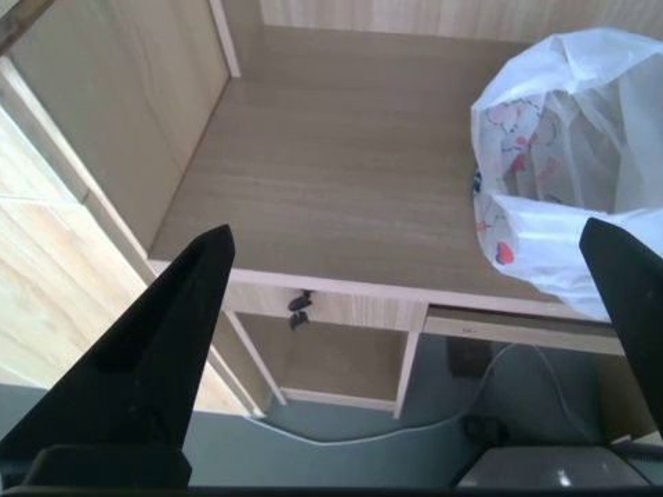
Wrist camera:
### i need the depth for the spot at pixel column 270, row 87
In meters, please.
Looks like 0.687 meters.

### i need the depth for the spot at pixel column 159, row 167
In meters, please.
Looks like 0.536 meters.

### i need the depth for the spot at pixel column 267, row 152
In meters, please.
Looks like 0.610 meters.

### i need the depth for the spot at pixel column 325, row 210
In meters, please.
Looks like 0.551 meters.

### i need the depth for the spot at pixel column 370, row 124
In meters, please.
Looks like 0.632 meters.

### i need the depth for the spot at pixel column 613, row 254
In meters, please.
Looks like 0.106 meters.

